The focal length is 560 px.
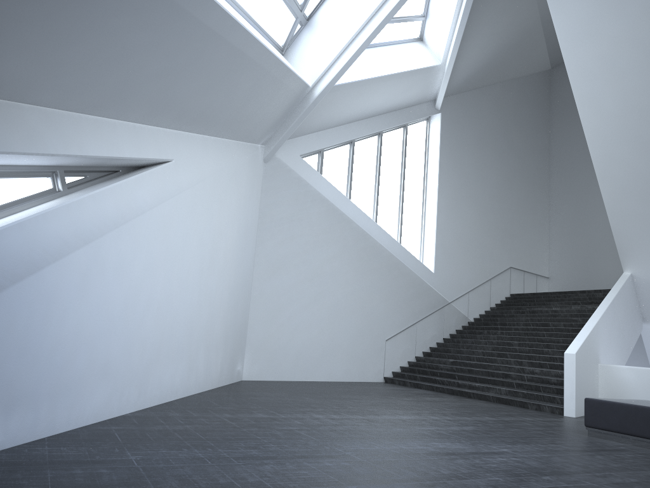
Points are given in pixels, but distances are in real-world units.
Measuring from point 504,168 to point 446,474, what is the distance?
19.9m

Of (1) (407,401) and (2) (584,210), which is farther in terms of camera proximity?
(2) (584,210)

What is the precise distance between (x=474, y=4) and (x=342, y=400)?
10.9m

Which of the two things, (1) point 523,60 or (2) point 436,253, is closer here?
(2) point 436,253

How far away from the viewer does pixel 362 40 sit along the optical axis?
12.4 meters

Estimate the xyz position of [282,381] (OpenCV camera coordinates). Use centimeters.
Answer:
(-110, 352, 1443)

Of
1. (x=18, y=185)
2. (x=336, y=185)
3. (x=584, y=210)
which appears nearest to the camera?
(x=18, y=185)

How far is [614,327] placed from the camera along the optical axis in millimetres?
14234

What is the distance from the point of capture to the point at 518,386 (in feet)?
44.4

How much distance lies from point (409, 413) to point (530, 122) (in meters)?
19.3

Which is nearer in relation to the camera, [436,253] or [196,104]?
[196,104]

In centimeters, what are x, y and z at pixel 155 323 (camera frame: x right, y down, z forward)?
(-241, 114, 802)

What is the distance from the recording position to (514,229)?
2351cm

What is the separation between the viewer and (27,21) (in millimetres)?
4483

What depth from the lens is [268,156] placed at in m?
14.6

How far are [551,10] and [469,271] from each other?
10.9m

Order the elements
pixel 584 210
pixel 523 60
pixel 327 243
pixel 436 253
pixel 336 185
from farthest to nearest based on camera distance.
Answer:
1. pixel 584 210
2. pixel 523 60
3. pixel 436 253
4. pixel 336 185
5. pixel 327 243

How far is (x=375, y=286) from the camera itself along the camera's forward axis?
17.4m

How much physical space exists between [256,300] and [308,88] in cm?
536

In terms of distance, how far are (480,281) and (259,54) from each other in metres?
14.9

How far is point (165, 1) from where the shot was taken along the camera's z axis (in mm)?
5723

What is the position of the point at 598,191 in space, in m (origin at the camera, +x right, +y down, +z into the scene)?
(11.51, -2.20, 23.65)

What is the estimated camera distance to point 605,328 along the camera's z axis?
13504 millimetres
